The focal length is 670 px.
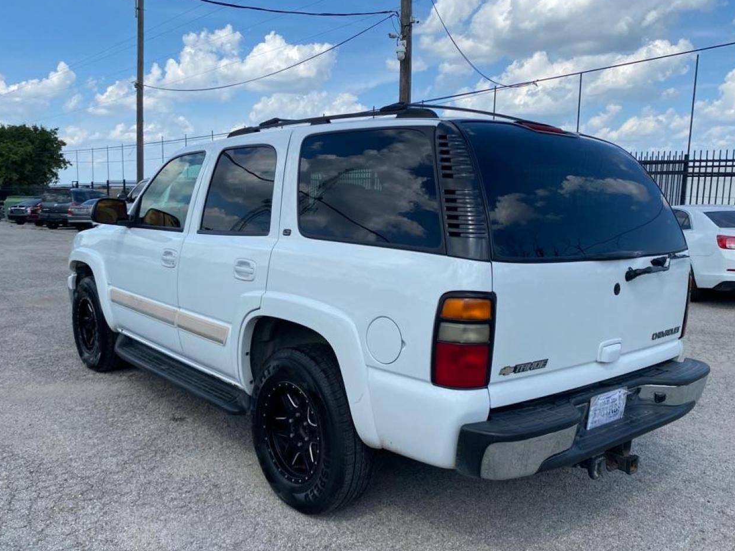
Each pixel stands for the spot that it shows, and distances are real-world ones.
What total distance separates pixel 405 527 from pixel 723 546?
147cm

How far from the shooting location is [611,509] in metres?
3.47

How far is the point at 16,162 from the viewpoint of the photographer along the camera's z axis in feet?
158

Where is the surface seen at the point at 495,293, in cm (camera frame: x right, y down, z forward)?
(50, 7, 260)

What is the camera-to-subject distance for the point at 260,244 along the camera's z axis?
3.53 m

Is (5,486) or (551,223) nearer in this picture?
(551,223)

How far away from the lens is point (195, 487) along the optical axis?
357cm

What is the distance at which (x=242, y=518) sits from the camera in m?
3.26

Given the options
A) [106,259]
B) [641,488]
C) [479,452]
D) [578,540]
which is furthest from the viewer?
[106,259]

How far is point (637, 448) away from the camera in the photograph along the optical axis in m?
4.25

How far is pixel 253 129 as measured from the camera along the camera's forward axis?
162 inches

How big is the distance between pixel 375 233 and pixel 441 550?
148 centimetres

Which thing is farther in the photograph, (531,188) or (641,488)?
(641,488)

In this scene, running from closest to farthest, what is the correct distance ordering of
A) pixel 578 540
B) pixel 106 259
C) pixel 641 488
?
pixel 578 540 < pixel 641 488 < pixel 106 259

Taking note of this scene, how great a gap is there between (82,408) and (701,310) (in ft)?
27.0

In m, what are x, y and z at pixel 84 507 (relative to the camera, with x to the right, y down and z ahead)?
(-1.44, 1.18, 3.31)

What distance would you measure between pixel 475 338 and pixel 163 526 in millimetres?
1793

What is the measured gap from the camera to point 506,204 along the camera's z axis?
2.78 meters

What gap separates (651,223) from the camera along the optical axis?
3.47 m

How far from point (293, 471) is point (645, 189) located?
2.37 meters

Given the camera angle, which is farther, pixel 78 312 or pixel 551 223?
pixel 78 312

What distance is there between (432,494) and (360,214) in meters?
1.58

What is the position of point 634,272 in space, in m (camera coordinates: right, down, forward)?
(1.23, -0.01, 3.13)
